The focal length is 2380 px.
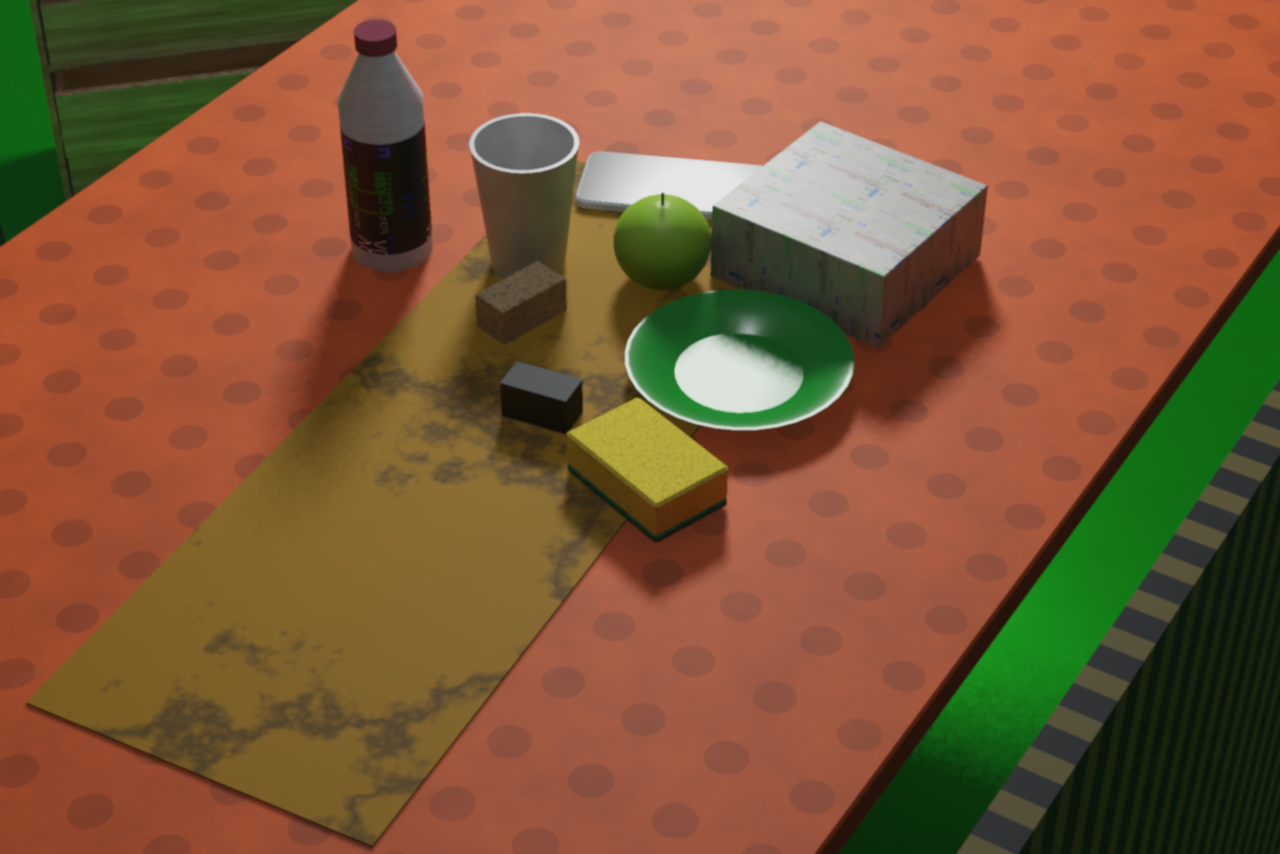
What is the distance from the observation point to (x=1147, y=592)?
1031 mm

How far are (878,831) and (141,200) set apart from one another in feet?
3.388

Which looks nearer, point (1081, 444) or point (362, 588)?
point (362, 588)

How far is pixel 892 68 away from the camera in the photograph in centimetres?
199.4

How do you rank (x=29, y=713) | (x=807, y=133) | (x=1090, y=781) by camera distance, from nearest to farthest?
(x=1090, y=781) < (x=29, y=713) < (x=807, y=133)

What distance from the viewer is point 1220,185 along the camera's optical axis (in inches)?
73.18

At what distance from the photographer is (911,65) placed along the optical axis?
1998mm

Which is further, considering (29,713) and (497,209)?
(497,209)

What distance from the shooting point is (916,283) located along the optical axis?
170.3 centimetres

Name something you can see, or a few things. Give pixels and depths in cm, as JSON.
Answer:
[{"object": "bottle", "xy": [384, 155], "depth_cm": 170.4}, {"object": "cup", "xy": [525, 189], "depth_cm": 168.9}]

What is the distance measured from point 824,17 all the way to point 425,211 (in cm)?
48.0

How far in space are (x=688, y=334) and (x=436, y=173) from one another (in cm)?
29.5

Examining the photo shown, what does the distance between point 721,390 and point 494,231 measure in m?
0.215

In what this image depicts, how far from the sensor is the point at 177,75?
3312mm

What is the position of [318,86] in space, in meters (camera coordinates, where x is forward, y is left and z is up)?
(1.971, 0.266, 0.282)

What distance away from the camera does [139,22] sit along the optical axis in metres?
3.113

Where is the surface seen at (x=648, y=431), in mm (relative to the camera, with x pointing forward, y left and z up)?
(1570, -6, -3)

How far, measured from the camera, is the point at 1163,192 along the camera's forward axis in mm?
1851
